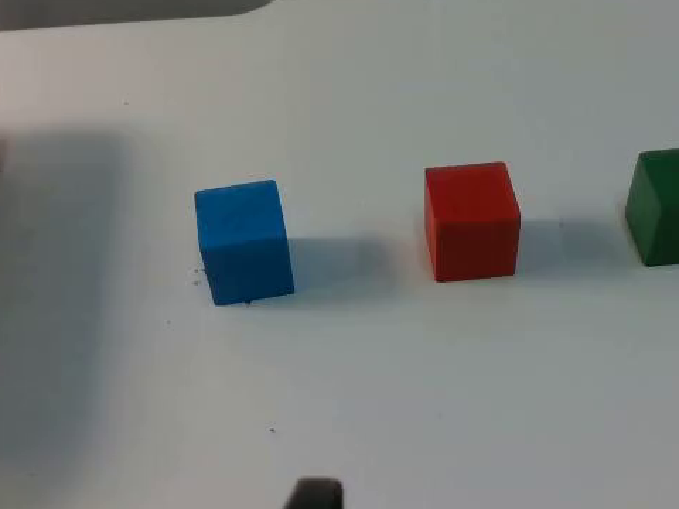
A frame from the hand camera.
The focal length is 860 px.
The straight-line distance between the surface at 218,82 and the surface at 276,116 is 7 centimeters.
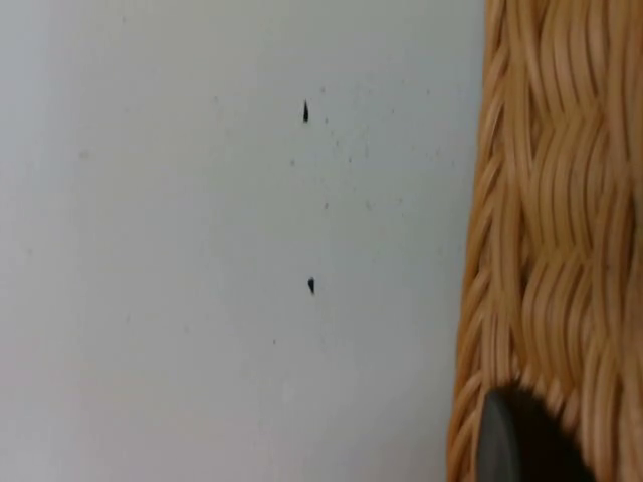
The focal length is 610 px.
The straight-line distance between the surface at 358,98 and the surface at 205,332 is 8 centimeters.
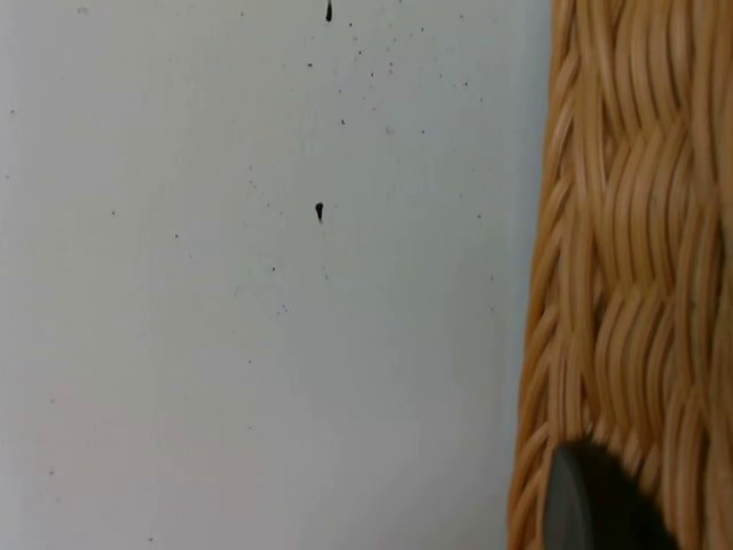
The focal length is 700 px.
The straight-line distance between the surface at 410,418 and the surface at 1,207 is 12 centimeters.
